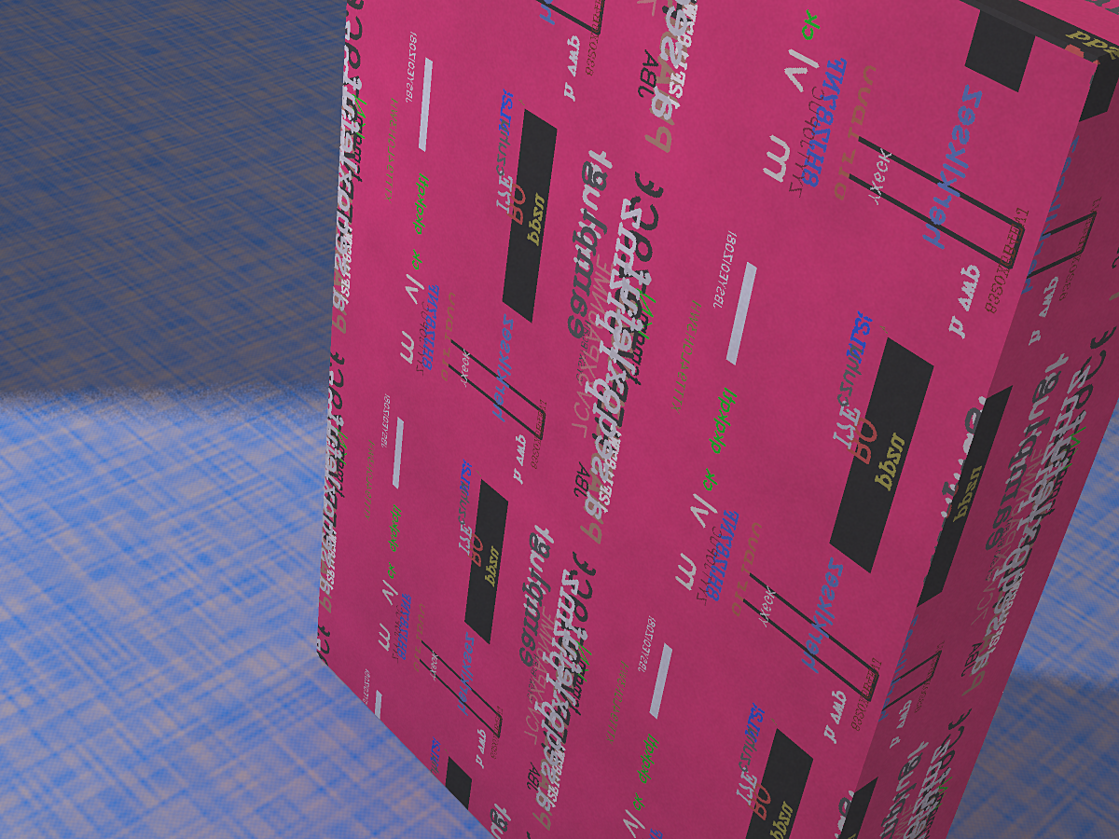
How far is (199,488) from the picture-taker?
58.7 cm

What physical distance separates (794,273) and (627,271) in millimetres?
48

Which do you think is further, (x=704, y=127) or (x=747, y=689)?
(x=747, y=689)

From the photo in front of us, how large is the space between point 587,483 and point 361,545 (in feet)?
0.38

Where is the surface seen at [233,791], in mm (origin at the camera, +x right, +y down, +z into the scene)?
(-94, 108, 480)

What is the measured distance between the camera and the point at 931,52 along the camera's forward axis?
276 mm

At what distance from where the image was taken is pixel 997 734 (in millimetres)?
536

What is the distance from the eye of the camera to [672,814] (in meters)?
0.41

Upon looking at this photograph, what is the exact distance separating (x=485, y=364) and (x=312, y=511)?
7.80 inches

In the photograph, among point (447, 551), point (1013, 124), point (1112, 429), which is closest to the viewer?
point (1013, 124)

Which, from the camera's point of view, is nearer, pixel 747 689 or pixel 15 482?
pixel 747 689

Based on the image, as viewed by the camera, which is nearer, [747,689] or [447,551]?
[747,689]

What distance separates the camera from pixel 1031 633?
22.74 inches

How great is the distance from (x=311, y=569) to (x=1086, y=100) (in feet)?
1.18

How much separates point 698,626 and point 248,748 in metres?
0.18

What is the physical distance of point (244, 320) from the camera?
26.56 inches

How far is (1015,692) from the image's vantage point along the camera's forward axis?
553 millimetres

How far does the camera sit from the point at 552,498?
0.40 metres

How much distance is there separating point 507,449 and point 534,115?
0.290 feet

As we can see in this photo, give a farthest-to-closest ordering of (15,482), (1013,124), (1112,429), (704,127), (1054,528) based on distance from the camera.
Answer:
(1112,429)
(15,482)
(1054,528)
(704,127)
(1013,124)

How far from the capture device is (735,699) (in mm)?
372

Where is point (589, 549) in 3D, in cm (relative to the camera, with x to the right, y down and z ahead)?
(0.7, 3.1, 39.6)

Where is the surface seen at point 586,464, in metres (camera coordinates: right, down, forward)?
(0.006, 0.010, 0.386)
